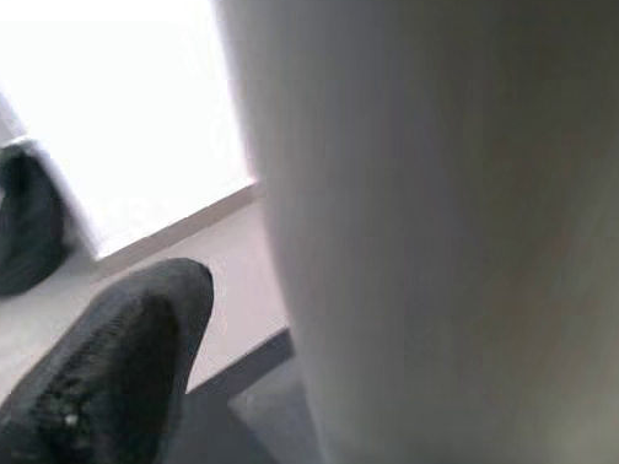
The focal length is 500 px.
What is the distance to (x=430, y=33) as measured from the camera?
26 millimetres

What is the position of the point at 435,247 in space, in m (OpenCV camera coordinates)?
(0.008, 0.001, 0.033)

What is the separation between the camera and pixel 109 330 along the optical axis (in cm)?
7.0

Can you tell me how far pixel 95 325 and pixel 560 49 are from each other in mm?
67

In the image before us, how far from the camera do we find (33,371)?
0.217ft

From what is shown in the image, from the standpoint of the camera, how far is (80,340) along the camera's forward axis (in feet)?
0.226

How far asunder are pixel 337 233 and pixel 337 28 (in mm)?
14

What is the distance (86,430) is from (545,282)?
57mm

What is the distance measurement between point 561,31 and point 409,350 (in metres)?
0.025

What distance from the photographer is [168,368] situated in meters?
0.075

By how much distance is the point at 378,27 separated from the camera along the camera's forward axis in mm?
27

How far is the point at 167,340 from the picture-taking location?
7.7 cm

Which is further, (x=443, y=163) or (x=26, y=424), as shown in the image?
(x=26, y=424)

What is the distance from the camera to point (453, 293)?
3.4cm

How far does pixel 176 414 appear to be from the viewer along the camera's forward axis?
0.076 meters

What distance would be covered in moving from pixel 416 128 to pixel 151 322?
0.058 meters

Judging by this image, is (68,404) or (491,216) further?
(68,404)

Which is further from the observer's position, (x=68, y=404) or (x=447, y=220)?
(x=68, y=404)

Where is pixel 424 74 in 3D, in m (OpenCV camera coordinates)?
(0.007, -0.009, 0.027)

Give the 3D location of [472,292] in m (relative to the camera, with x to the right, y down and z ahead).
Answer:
(0.011, 0.004, 0.034)
